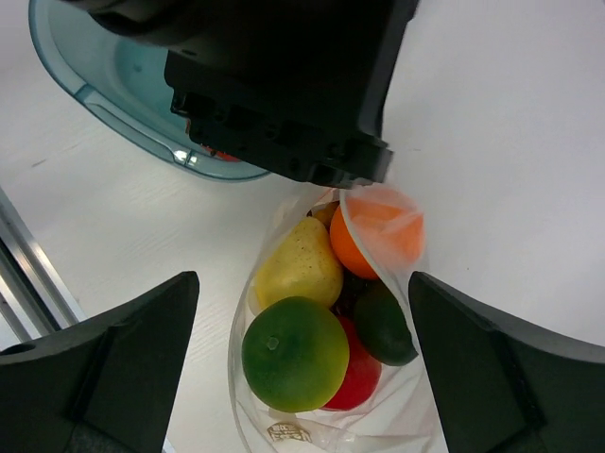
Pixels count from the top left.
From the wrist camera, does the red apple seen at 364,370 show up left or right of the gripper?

Right

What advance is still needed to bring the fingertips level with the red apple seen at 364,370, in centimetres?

1.5 cm

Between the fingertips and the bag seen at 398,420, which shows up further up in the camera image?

The fingertips

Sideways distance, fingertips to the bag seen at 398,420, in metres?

0.101 m to the right

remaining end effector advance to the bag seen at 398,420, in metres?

0.017 m

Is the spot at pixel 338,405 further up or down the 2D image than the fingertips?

Down

